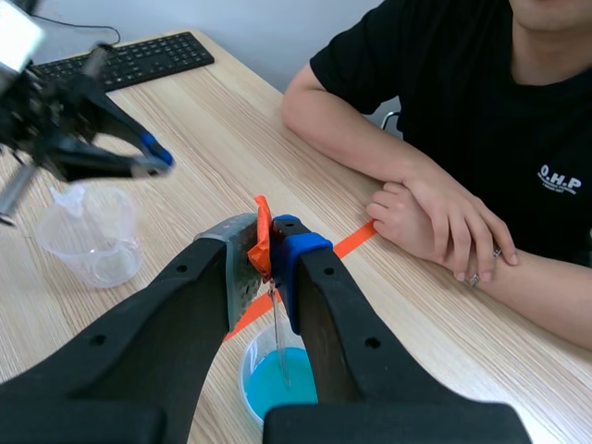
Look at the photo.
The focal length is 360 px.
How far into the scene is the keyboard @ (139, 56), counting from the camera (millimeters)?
705 mm from the camera.
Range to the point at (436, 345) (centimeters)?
Somewhere near 41.1 cm.
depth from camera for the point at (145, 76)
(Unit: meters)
About 0.675 m.
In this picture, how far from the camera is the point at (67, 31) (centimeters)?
It's 84.4 cm away.
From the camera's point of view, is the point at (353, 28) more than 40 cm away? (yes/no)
Yes
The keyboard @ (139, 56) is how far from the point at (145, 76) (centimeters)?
Roughly 6.4 cm in a straight line.
